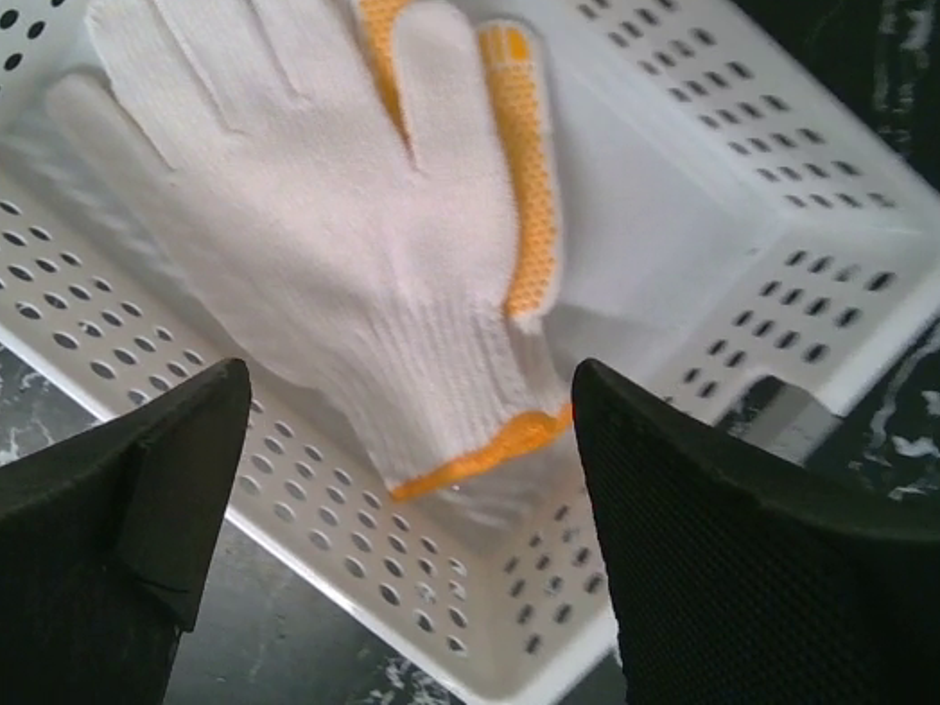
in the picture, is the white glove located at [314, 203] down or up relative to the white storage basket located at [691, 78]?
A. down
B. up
A

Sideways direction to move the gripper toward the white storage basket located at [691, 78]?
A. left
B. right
B

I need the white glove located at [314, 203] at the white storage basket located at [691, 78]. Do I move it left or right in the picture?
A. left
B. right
B

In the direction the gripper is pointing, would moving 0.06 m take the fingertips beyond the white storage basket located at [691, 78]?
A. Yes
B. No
B

